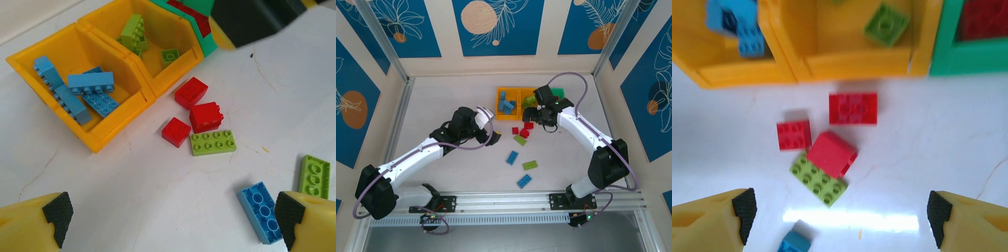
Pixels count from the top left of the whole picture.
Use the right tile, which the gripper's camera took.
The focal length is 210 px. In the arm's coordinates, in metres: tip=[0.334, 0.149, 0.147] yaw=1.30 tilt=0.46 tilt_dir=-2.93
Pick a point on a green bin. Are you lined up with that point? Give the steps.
Green bin: at (945, 47)
Going straight down, the gripper lands at: (869, 150)
Error right in the picture ~ 0.060 m
Error up in the picture ~ 0.089 m
Picture right, in the arm's axes = (cos(yaw), sin(yaw)) = (cos(1.30), sin(1.30)) = (0.267, 0.964)
Picture up, in the arm's axes = (-sin(yaw), cos(yaw)) = (-0.964, 0.267)
Move = error right * picture right + error up * picture up = 0.060 * (0.267, 0.964) + 0.089 * (-0.964, 0.267) = (-0.070, 0.082) m
Target = tip + move = (0.334, 0.149) + (-0.070, 0.082) = (0.264, 0.231) m
Length of the move = sqrt((-0.070)**2 + 0.082**2) = 0.108 m
Lined up (within 0.02 m)? 0.108 >= 0.02, so no
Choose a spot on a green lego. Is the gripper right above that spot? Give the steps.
Green lego: at (819, 181)
Going straight down, the gripper lands at: (869, 150)
Error right in the picture ~ -0.054 m
Error up in the picture ~ -0.037 m
Picture right, in the arm's axes = (cos(yaw), sin(yaw)) = (cos(1.30), sin(1.30)) = (0.267, 0.964)
Picture up, in the arm's axes = (-sin(yaw), cos(yaw)) = (-0.964, 0.267)
Move = error right * picture right + error up * picture up = -0.054 * (0.267, 0.964) + (-0.037) * (-0.964, 0.267) = (0.021, -0.062) m
Target = tip + move = (0.334, 0.149) + (0.021, -0.062) = (0.355, 0.087) m
Length of the move = sqrt(0.021**2 + (-0.062)**2) = 0.065 m
Lined up (within 0.02 m)? 0.065 >= 0.02, so no
